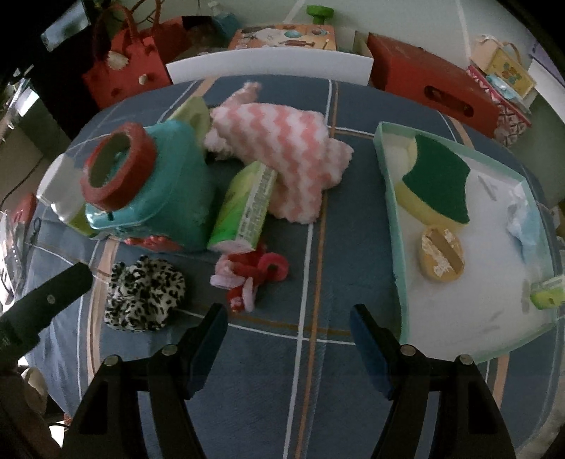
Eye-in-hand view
Euclidean distance point (x=268, y=163) to the blue plaid tabletop located at (x=318, y=388) (centimeters)	17.4
d(point (x=228, y=231), point (x=457, y=320)) (centimeters)	20.6
point (x=180, y=256) camera depth (centimeters)	17.2
can see the red-and-pink scrunchie	True
